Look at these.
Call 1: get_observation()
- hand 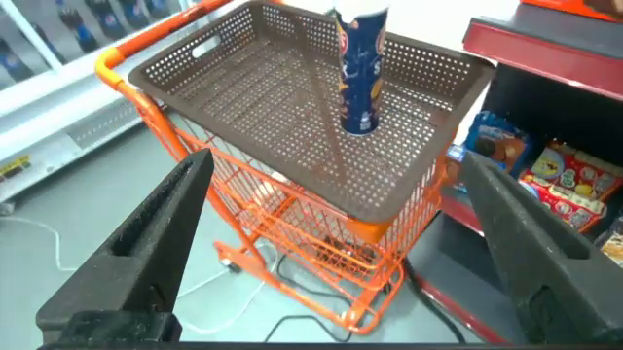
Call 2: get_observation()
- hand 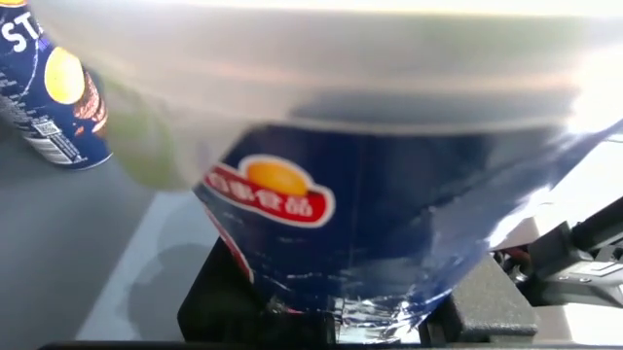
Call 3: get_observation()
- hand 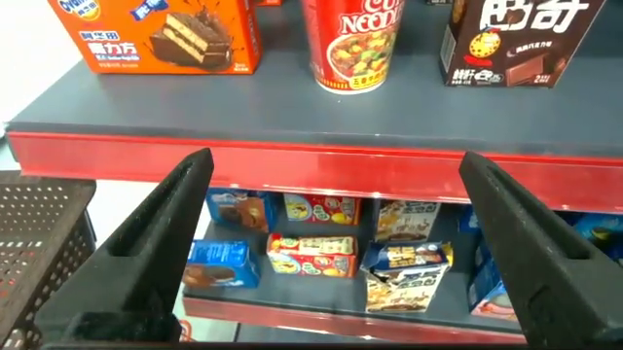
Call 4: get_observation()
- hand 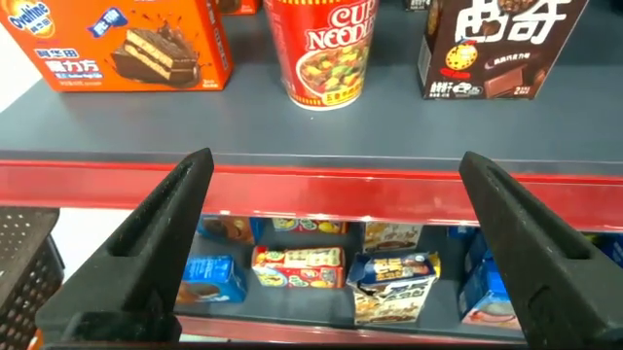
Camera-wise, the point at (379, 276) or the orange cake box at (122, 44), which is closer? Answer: The orange cake box at (122, 44)
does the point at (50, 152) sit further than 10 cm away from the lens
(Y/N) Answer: Y
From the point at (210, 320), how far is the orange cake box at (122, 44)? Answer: About 43.9 cm
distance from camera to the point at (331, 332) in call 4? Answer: About 51.4 cm
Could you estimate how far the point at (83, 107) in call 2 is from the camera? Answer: About 26.0 cm
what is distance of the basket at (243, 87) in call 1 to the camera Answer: About 63.5 cm
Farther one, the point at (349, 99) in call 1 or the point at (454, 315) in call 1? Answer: The point at (454, 315) in call 1
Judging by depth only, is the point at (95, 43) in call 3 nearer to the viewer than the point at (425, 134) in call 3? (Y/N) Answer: N
